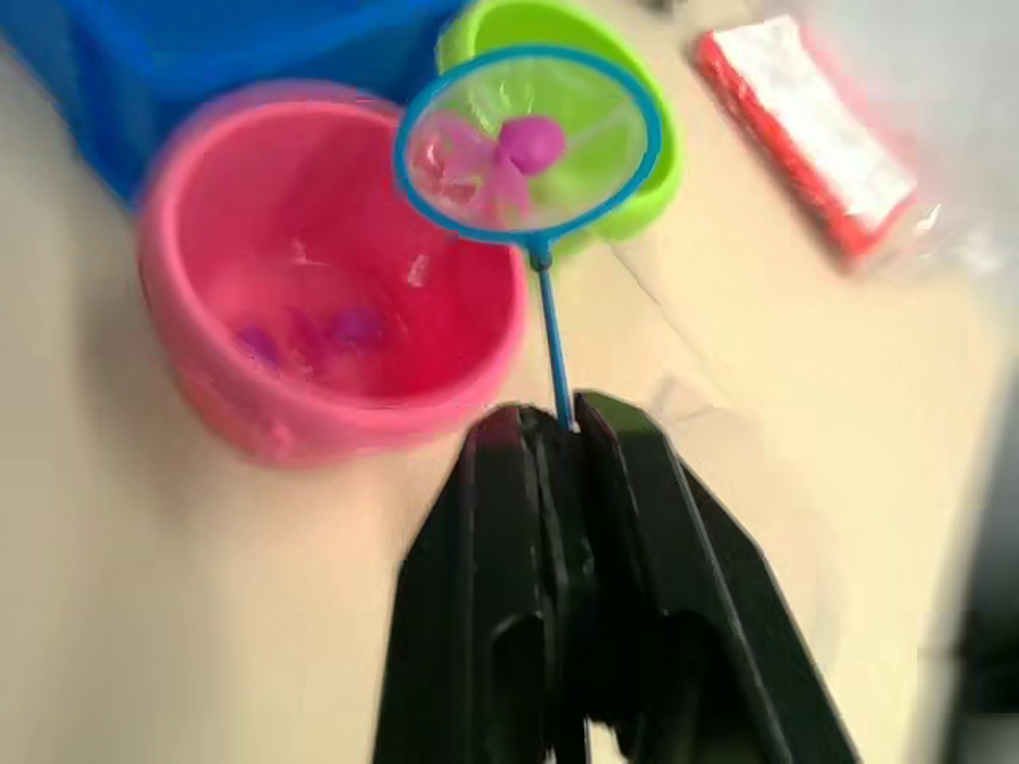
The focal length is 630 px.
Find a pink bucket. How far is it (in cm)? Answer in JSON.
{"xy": [330, 327], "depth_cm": 24.3}
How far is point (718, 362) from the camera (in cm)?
37.4
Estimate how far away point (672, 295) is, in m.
0.379
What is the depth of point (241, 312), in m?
0.227
